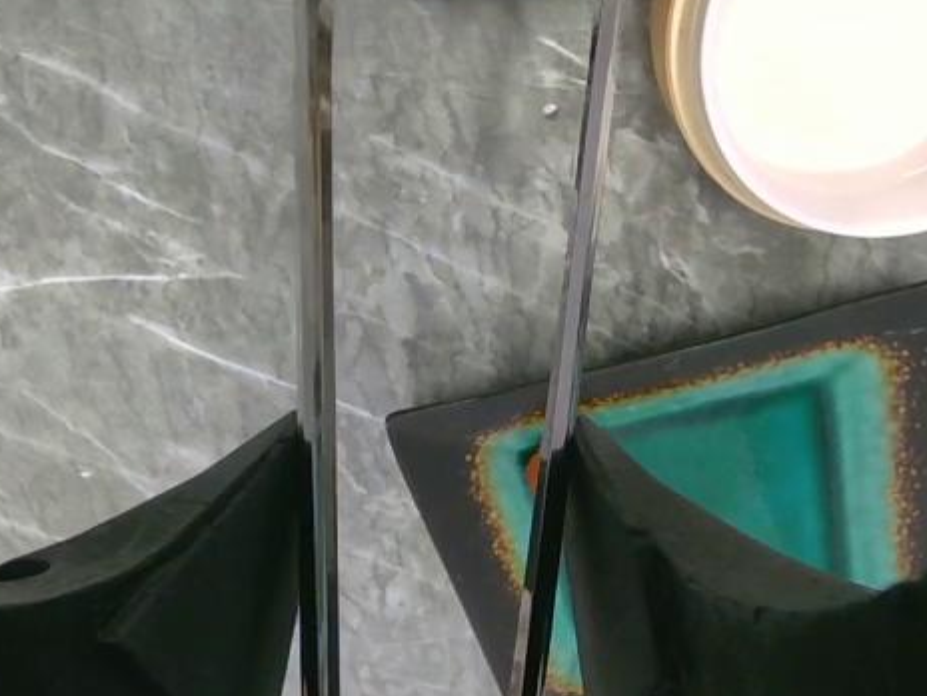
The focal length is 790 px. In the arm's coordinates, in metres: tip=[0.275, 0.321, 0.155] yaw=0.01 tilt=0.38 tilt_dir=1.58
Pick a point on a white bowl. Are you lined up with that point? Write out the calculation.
White bowl: pixel (878, 75)
Spot straight below the gripper: (453, 190)
Error right in the picture ≈ 0.129 m
Error up in the picture ≈ 0.042 m
Picture right, in the arm's axes = (cos(yaw), sin(yaw)) = (cos(0.01), sin(0.01)) = (1.000, 0.010)
Picture up, in the arm's axes = (-sin(yaw), cos(yaw)) = (-0.010, 1.000)
Move = error right × picture right + error up × picture up = 0.129 × (1.000, 0.010) + 0.042 × (-0.010, 1.000) = (0.129, 0.043) m
Target = tip + move = (0.275, 0.321) + (0.129, 0.043) = (0.404, 0.364) m
Length of the move = √(0.129² + 0.043²) = 0.136 m
Lined up (within 0.02 m)? 0.136 ≥ 0.02, so no
